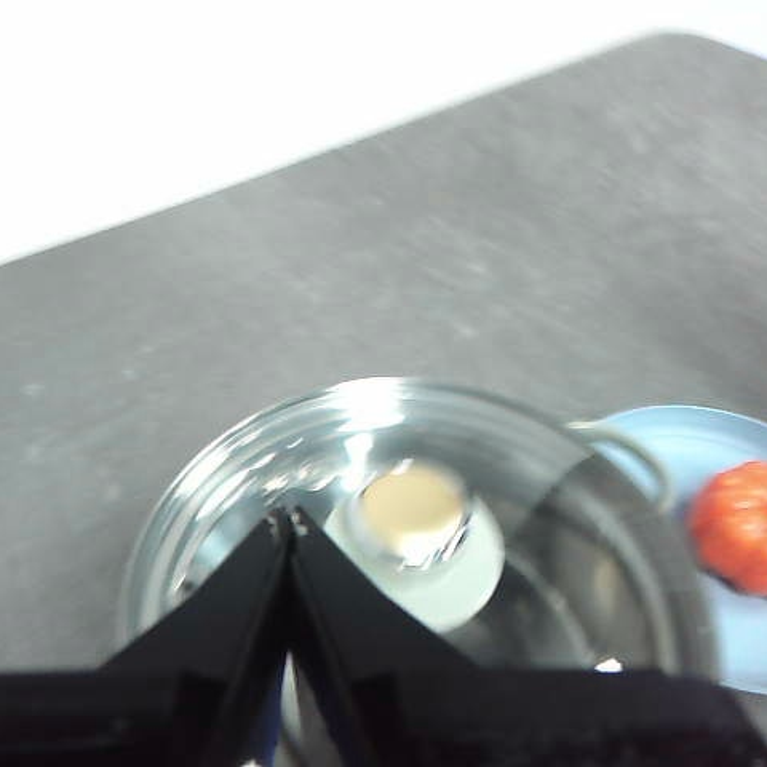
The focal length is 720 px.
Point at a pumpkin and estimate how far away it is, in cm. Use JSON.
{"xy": [743, 528], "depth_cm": 40.4}
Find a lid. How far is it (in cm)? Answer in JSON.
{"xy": [403, 510], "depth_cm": 27.0}
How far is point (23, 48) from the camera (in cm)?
63.7
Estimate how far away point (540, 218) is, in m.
0.72
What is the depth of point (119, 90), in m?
0.70
